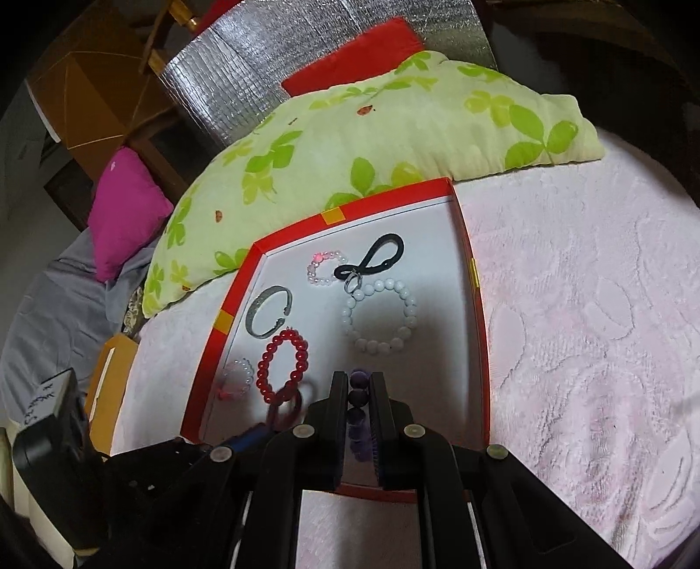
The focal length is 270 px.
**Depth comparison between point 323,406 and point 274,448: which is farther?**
Point 323,406

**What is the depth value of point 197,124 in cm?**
Approx. 68.8 centimetres

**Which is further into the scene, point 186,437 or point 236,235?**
Point 236,235

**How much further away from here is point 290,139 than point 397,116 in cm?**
Approx. 7.9 centimetres

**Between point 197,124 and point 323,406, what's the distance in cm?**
Approx. 108.7 centimetres

